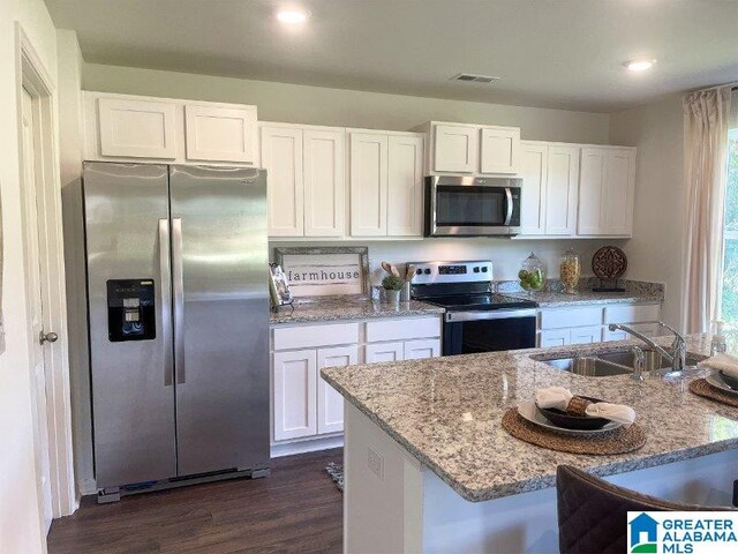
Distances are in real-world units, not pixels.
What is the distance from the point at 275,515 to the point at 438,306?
167cm

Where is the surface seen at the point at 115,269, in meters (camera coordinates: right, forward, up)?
(-1.28, 2.72, 0.04)

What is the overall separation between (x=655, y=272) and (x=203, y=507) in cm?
375

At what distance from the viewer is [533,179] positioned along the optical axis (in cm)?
418

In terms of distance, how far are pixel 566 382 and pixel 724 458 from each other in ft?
1.78

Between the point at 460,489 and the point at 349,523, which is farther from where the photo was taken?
the point at 349,523

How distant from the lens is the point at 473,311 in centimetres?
368

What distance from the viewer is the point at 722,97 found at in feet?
12.1

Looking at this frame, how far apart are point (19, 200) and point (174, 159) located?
127 centimetres

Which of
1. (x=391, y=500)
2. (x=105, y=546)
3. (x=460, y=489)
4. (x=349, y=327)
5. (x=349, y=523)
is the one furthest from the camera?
(x=349, y=327)

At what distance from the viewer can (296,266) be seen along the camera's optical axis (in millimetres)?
3836

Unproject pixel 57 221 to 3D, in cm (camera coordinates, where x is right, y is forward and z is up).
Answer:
(-151, 261, 27)

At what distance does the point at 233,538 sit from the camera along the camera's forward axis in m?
2.50

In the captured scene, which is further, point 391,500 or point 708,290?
point 708,290

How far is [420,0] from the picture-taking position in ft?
7.70

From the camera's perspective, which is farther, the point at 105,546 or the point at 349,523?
the point at 105,546

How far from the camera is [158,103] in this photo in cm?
298

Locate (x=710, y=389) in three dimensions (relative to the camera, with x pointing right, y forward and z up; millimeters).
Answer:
(1159, 1828, -381)

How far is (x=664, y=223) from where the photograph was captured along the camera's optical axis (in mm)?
4230

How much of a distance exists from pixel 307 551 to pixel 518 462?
151cm

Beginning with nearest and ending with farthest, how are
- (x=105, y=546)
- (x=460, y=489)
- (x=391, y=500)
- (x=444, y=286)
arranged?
(x=460, y=489), (x=391, y=500), (x=105, y=546), (x=444, y=286)

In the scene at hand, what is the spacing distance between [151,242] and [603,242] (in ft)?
12.4

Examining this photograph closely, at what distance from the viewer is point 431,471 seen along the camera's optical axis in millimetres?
1339
